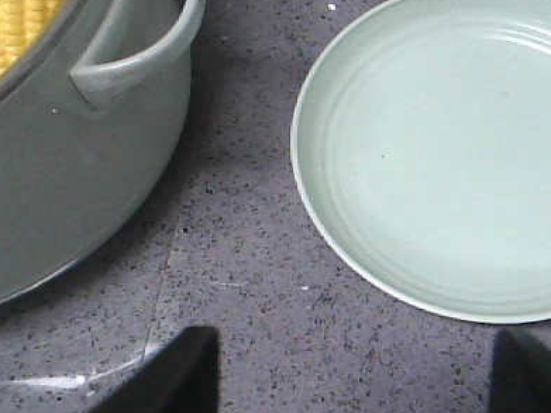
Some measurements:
**Teleop check — nudging the hand 12 centimeters forward, would it still be short of the plate? Return a boolean.**
true

**State whether the plate appears left or right of the gripper.**
right

